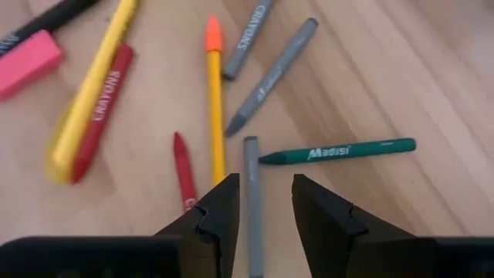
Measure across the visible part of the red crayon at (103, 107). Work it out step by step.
True size ≈ 8.7 cm
Edge pixels: (75, 182), (128, 45)
Apparent size = √((128 − 75)² + (182 − 45)²) = 147 px
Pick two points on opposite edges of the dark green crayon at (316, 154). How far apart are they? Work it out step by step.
True size ≈ 8.8 cm
Edge pixels: (259, 160), (415, 144)
Apparent size = √((415 − 259)² + (160 − 144)²) = 157 px
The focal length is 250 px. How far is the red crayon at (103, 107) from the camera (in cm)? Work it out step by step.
Distance = focal length × true size ÷ apparent size = 250 × 8.7 ÷ 147 = 14.8 cm
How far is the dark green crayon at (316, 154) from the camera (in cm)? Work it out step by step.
Distance = focal length × true size ÷ apparent size = 250 × 8.8 ÷ 157 = 14.0 cm
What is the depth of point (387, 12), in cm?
15.9
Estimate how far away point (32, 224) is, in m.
0.144
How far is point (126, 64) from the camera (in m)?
0.153
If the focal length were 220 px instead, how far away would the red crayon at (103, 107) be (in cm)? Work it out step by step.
Distance = focal length × true size ÷ apparent size = 220 × 8.7 ÷ 147 = 13.0 cm
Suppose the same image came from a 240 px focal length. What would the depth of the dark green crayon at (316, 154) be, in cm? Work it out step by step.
Distance = focal length × true size ÷ apparent size = 240 × 8.8 ÷ 157 = 13.5 cm
